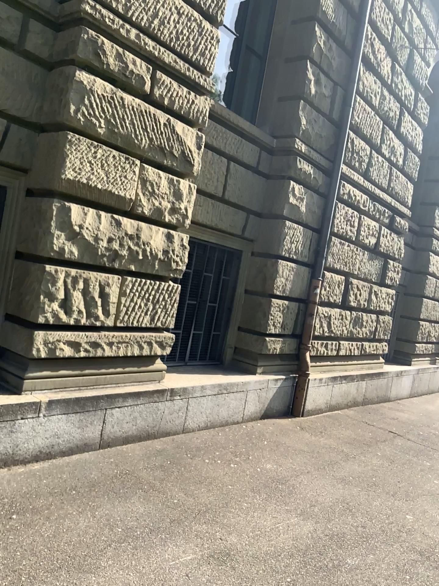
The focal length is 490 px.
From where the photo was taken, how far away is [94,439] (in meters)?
4.16

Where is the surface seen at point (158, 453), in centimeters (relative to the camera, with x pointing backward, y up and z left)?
(-434, -147, 54)

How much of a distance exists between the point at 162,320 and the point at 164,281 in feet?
1.26

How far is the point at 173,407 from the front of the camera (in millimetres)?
4859

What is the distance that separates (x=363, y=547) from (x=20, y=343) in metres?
2.97

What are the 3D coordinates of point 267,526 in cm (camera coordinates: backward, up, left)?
(-350, -171, -35)

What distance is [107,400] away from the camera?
424 cm

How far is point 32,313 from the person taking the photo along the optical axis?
3900 millimetres

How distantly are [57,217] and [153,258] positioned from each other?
1.03 meters

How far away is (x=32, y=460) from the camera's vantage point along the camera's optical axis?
373cm

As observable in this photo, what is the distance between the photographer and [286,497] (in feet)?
13.4

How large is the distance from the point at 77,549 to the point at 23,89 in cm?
325

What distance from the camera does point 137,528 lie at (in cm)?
308

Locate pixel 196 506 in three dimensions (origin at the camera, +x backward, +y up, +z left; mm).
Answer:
(-3541, -1582, 159)

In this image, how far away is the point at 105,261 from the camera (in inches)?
164

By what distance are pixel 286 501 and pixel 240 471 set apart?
529 millimetres

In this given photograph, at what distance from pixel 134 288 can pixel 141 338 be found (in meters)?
0.50

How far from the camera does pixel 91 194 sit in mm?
3955
